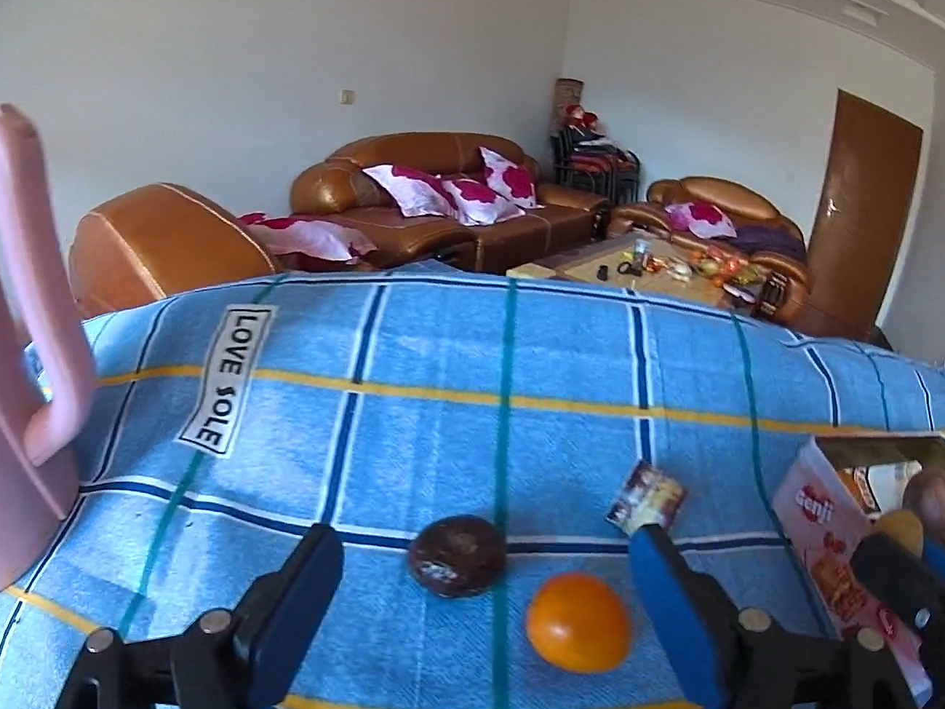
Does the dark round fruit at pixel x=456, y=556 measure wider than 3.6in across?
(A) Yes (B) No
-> (B) No
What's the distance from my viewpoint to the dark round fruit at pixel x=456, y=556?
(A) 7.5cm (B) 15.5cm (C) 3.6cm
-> (B) 15.5cm
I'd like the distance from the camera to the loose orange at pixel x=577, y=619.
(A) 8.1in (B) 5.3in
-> (B) 5.3in
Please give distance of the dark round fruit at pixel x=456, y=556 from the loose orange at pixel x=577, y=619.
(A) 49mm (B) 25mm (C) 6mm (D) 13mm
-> (A) 49mm
